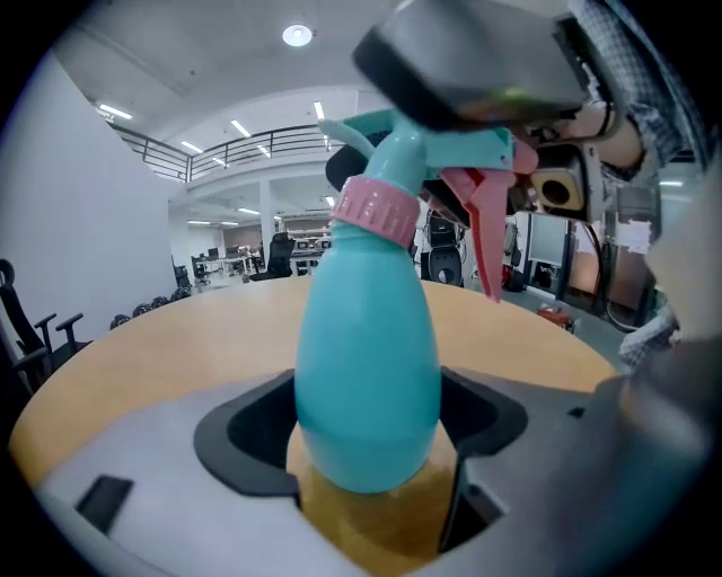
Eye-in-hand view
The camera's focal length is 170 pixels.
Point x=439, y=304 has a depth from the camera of 14.6 inches.
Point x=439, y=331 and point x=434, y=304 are 5.3 inches apart.
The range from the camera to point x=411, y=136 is 2.2 inches.
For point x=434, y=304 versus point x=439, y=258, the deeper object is point x=439, y=258.
